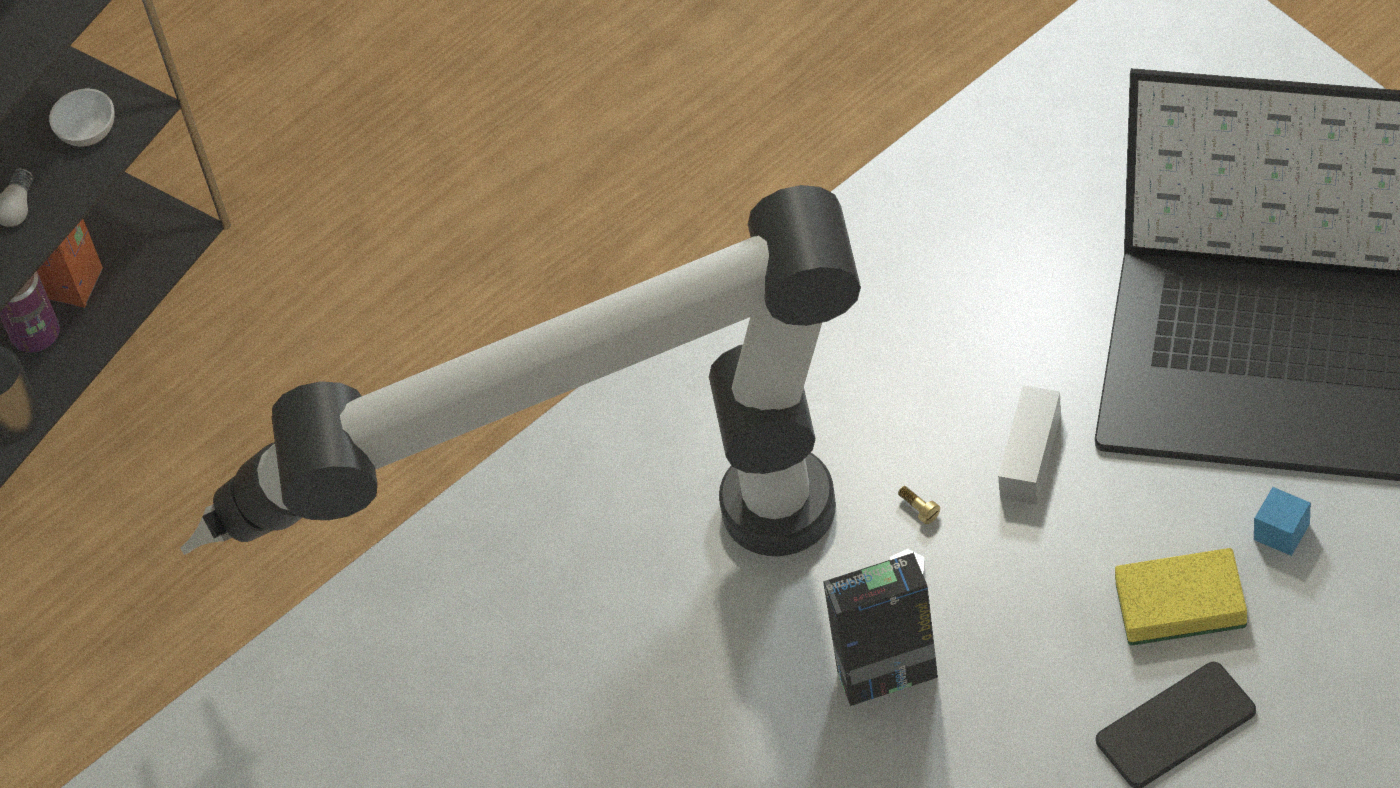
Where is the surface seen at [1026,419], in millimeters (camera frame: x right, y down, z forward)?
(318, 25, 3767)

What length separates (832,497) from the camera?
3750mm

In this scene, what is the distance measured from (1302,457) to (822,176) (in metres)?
1.425

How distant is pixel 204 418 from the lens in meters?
4.948

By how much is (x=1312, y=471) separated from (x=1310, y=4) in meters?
1.524

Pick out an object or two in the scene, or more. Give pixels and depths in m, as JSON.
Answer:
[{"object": "laptop", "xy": [1258, 277], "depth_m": 3.864}, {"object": "phone", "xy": [1175, 724], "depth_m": 3.599}]

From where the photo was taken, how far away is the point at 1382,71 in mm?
5055

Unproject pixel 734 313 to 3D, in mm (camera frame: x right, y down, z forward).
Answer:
(31, -71, 3435)

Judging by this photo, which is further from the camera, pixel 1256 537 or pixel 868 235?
pixel 868 235

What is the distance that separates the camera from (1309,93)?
12.271ft

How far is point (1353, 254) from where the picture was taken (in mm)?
3841

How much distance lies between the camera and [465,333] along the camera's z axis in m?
4.979

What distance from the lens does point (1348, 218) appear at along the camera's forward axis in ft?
12.521

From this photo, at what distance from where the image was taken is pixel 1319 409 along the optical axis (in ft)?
12.369

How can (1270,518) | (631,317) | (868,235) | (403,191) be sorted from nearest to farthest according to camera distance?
(631,317) → (1270,518) → (868,235) → (403,191)

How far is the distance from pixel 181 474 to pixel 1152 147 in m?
1.587

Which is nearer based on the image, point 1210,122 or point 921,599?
point 921,599

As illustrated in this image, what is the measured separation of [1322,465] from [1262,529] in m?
0.101
